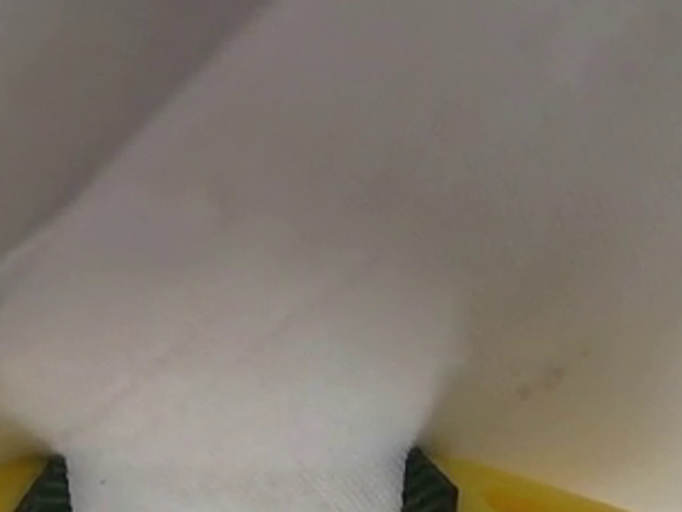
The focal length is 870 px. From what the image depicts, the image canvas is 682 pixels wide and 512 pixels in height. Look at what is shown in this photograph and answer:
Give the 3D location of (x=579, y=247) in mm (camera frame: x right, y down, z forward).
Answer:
(21, -1, 83)

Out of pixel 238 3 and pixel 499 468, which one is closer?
pixel 238 3

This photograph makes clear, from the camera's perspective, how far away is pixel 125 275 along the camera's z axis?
82 mm

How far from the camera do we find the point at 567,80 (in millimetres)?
74

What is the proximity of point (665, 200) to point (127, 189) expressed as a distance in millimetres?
48

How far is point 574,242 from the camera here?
0.272ft

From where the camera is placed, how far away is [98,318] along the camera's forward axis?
0.085m

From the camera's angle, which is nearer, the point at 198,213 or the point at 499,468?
the point at 198,213

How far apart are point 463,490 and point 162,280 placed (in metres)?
0.034

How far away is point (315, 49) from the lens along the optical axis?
70 millimetres

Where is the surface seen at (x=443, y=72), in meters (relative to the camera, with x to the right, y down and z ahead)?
(0.008, -0.015, 0.072)

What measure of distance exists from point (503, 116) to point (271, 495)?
5.1cm

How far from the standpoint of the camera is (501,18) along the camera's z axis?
7.0 cm

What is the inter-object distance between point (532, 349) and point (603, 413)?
0.47 inches

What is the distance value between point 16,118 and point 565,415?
62mm

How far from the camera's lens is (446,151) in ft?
0.251

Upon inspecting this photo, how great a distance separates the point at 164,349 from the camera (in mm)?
87

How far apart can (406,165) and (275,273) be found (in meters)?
0.016

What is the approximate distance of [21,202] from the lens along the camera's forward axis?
7.7cm

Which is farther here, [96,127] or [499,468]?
[499,468]

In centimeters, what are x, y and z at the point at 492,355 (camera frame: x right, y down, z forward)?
(1.5, 1.0, 9.0)
